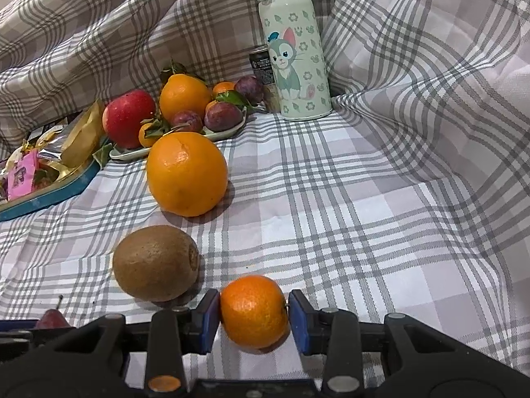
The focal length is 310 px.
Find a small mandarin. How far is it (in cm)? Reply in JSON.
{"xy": [254, 315], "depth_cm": 12.6}
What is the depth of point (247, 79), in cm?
37.0
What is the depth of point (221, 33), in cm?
36.8
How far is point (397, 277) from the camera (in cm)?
17.2
